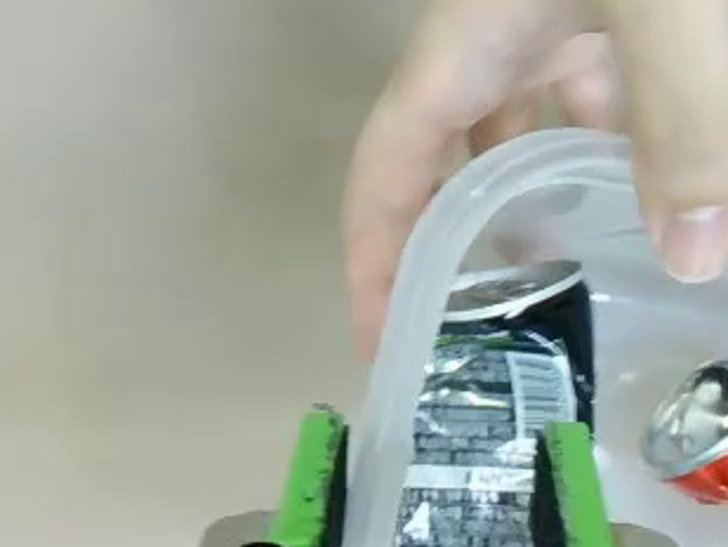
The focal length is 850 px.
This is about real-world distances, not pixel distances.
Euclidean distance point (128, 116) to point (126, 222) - 0.047 metres
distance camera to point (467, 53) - 0.185 metres
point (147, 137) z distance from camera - 0.361 metres
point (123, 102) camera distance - 0.356 metres
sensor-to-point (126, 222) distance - 0.368 metres
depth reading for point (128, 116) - 0.358 metres
